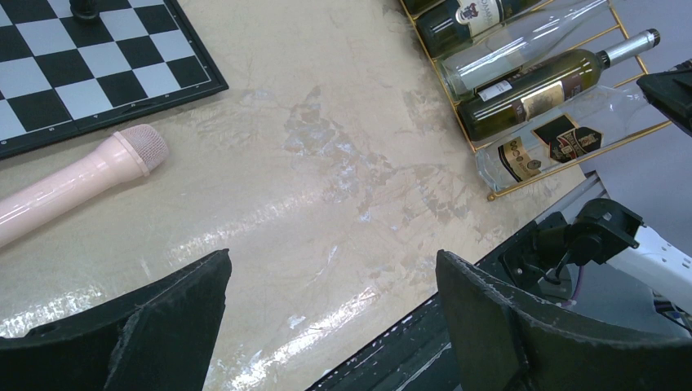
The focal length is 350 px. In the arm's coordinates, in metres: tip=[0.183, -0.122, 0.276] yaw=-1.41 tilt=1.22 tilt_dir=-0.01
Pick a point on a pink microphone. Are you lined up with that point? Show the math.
Pink microphone: pixel (130, 154)
Where the gripper would land if lowered straight down: (233, 295)
Offset right in the picture ≈ -0.115 m
Offset up in the picture ≈ 0.121 m
Picture right, in the arm's axes = (cos(yaw), sin(yaw)) = (cos(-1.41), sin(-1.41)) = (0.160, -0.987)
Picture up, in the arm's axes = (-sin(yaw), cos(yaw)) = (0.987, 0.160)
Move = offset right · picture right + offset up · picture up = -0.115 · (0.160, -0.987) + 0.121 · (0.987, 0.160) = (0.101, 0.133) m
Target = tip + move = (0.183, -0.122) + (0.101, 0.133) = (0.284, 0.011) m
Length of the move = √(0.101² + 0.133²) = 0.167 m
Lined up (within 0.02 m)? 0.167 ≥ 0.02, so no
